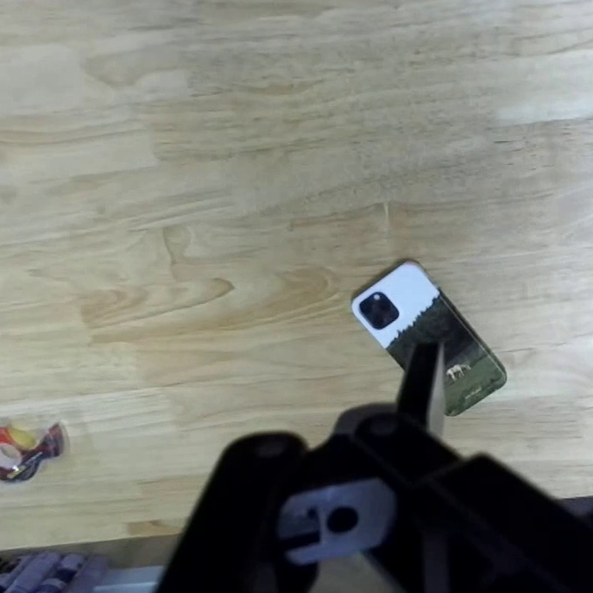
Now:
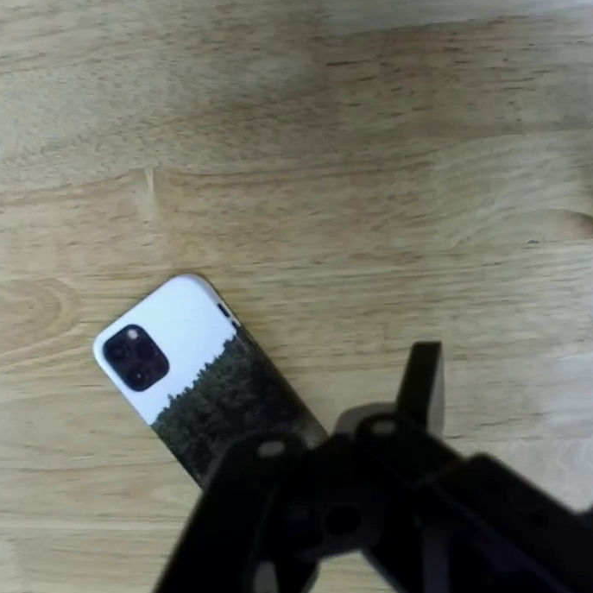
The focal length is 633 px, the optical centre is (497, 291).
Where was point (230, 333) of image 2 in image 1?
[436, 293]
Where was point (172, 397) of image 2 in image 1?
[399, 331]
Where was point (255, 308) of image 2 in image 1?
[448, 278]
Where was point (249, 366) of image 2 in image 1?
[445, 311]
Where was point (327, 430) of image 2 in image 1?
[487, 344]
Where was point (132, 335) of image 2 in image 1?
[376, 297]
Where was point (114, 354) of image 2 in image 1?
[364, 309]
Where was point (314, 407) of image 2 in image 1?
[481, 332]
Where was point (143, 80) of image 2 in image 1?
[384, 153]
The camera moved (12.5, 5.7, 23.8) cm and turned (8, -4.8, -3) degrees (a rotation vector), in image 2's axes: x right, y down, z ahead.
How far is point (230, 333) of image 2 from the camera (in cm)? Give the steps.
Same point in image 1: (436, 293)
Lens distortion: small
With the camera's turn undone = (436, 293) rotated by (-8, 4.8, 3) degrees = (487, 380)
Shift in x = 487 - 230 = 257 px
Pixels from centre = 487 - 497 = -10 px
Depth = (focal length · move right - pixels from centre · move ahead) / shift = (633 · 12.5 - (-10) · 23.8) / 257 = (7912.5 - (-238)) / 257 = 8150.5 / 257 = 31.7 cm
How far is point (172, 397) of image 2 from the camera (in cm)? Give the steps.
Same point in image 1: (399, 331)
Lens distortion: small
With the camera's turn undone = (399, 331) rotated by (-8, 4.8, 3) degrees = (447, 416)
Shift in x = 447 - 172 = 275 px
Pixels from centre = 447 - 497 = -50 px
Depth = (focal length · move right - pixels from centre · move ahead) / shift = (633 · 12.5 - (-50) · 23.8) / 275 = (7912.5 - (-1190)) / 275 = 9102.5 / 275 = 33.1 cm
